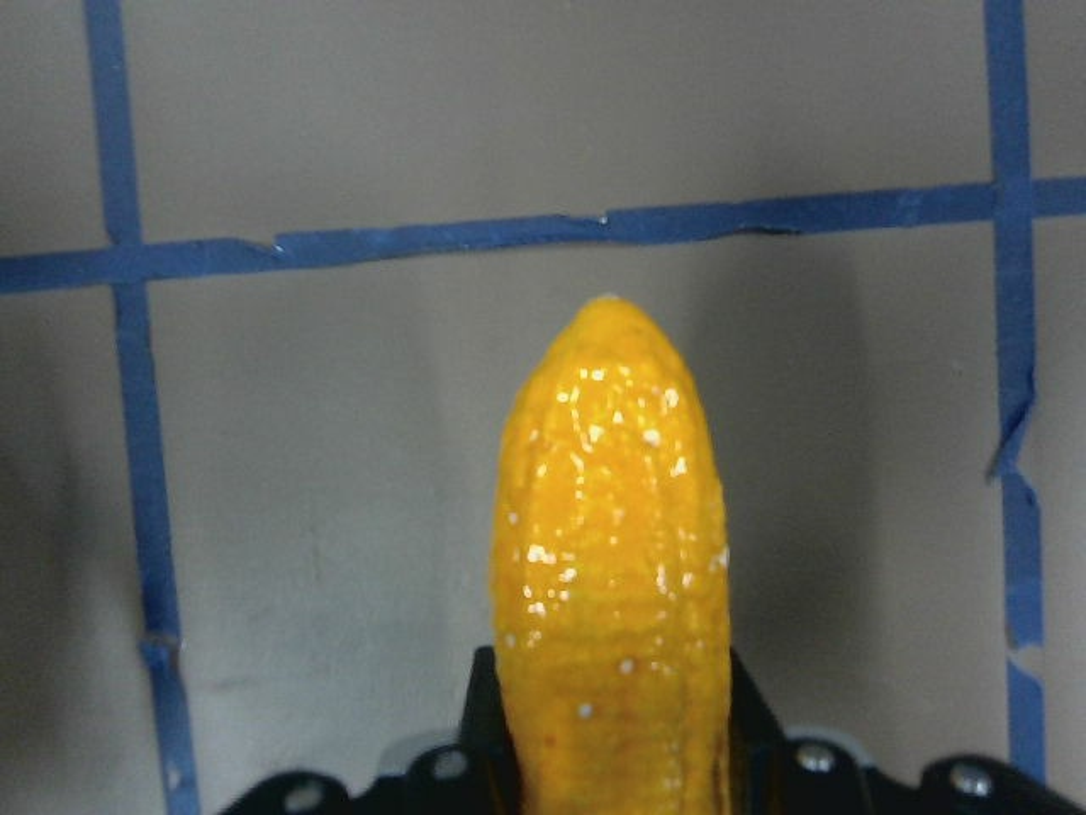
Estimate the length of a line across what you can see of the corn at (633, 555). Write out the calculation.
Real span ≈ 4.3 cm
Edge pixels: (490, 557), (728, 555)
Apparent span = √((728 − 490)² + (557 − 555)²) = 238 px
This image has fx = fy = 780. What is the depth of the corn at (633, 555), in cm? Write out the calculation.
Distance = focal length × real span ÷ apparent span = 780 × 4.3 ÷ 238 = 14.1 cm
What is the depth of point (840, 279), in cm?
20.5
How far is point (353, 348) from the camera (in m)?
0.211
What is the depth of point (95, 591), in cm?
21.8
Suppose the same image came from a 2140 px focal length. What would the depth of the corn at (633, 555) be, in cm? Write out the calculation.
Distance = focal length × real span ÷ apparent span = 2140 × 4.3 ÷ 238 = 38.7 cm
